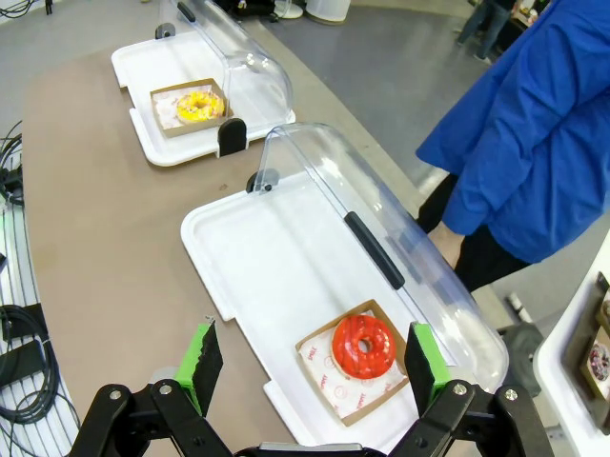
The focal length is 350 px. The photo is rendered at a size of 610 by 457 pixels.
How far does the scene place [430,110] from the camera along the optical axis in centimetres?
242.2

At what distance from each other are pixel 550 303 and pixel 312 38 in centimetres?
273.1

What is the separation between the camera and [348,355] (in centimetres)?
44.3

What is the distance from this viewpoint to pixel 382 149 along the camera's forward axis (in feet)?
6.665

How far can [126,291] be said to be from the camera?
45.3 cm

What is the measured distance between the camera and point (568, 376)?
0.556m

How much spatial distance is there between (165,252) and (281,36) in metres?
2.639

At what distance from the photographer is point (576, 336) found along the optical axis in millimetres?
615

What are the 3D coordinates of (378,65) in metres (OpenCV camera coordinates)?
(0.613, -1.424, 2.595)

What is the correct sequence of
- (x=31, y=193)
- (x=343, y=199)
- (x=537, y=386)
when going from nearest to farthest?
(x=343, y=199) → (x=31, y=193) → (x=537, y=386)

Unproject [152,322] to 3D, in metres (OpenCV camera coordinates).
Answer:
(-0.214, 0.121, 0.442)

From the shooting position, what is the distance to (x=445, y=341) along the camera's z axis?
0.318 meters

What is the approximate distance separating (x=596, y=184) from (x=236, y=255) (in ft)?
1.918

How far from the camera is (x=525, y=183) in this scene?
1.615 feet

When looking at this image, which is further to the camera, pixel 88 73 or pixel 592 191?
pixel 88 73

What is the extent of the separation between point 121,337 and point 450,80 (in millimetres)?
3284

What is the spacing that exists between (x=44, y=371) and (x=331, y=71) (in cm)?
250.6

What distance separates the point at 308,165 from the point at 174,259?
252 mm

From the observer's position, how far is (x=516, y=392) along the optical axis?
80 mm

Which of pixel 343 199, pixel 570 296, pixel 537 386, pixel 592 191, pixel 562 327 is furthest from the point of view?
pixel 570 296

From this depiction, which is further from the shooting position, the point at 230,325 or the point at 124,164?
the point at 124,164

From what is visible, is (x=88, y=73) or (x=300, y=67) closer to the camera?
(x=88, y=73)

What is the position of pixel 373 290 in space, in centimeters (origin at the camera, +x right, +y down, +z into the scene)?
(10.8, 8.7, 53.7)
